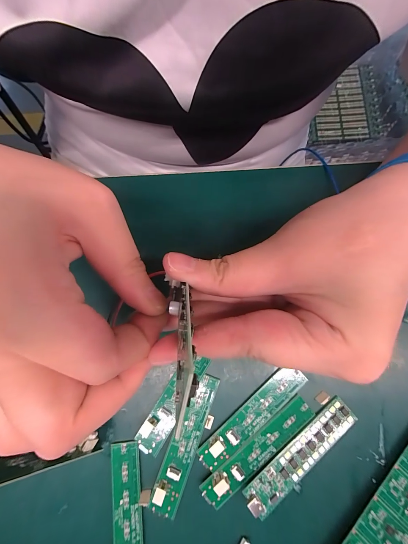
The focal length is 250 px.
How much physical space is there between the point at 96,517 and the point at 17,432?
12.3 centimetres

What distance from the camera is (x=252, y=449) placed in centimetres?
15.7

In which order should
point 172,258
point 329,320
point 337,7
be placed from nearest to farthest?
point 329,320
point 172,258
point 337,7

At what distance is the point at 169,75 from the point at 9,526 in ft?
0.988

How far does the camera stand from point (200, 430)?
16.0 centimetres

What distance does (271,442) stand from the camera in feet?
0.516

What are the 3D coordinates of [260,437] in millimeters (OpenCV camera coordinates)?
(36, 105, 158)

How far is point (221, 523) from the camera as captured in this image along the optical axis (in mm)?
150

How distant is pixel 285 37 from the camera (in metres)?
0.139

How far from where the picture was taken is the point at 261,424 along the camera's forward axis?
0.525 ft

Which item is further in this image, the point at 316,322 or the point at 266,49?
the point at 266,49

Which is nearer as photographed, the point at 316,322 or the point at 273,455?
the point at 316,322

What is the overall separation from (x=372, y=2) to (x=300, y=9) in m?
0.035

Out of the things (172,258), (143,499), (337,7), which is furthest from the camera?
(143,499)

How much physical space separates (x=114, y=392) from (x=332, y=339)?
79 mm

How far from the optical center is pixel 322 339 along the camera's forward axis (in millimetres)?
82

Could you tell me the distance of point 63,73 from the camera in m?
0.157

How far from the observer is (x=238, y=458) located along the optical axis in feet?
0.510

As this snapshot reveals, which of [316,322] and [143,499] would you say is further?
[143,499]

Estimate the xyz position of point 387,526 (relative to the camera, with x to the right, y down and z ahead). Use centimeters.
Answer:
(10.5, 14.6, 14.3)

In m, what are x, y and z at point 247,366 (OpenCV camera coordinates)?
(0.030, 0.064, 0.169)

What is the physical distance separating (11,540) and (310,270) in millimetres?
236

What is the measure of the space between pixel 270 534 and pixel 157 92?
288mm
